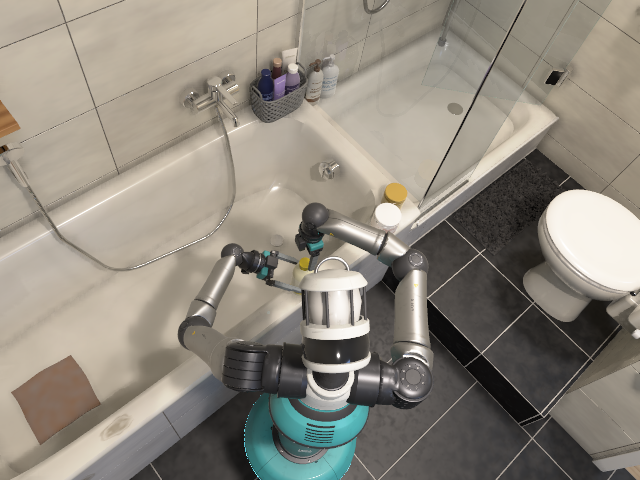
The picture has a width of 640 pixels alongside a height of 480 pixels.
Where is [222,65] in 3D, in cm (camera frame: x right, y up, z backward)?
(-33.3, 59.6, -182.0)

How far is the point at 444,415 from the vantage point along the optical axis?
215.7cm

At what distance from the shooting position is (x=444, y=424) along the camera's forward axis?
214.0cm

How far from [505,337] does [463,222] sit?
539 millimetres

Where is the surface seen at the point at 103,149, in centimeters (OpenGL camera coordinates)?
(-70.1, 29.3, -172.5)

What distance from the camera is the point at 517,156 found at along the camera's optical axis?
2.514 metres

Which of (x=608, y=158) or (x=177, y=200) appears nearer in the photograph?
(x=177, y=200)

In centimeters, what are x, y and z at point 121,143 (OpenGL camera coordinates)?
(-65.7, 31.9, -176.1)

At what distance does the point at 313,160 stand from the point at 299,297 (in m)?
0.689

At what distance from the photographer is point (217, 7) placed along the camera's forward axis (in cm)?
161.6

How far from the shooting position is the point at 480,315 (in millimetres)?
2184

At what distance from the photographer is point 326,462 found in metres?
1.646

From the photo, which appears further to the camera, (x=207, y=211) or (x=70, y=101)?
(x=207, y=211)

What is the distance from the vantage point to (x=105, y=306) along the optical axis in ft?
6.664

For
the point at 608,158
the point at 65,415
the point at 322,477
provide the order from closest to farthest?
the point at 322,477 < the point at 65,415 < the point at 608,158

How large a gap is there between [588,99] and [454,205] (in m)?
0.743

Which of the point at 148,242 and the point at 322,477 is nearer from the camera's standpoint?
the point at 322,477

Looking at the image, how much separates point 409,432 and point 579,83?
1.651 m

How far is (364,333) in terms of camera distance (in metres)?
1.010

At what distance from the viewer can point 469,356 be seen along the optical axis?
2185 mm

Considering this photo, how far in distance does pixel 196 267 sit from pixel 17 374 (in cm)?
72.7

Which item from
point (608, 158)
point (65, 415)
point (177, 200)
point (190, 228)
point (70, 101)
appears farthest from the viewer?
point (608, 158)

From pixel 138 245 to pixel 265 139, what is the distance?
65.3cm
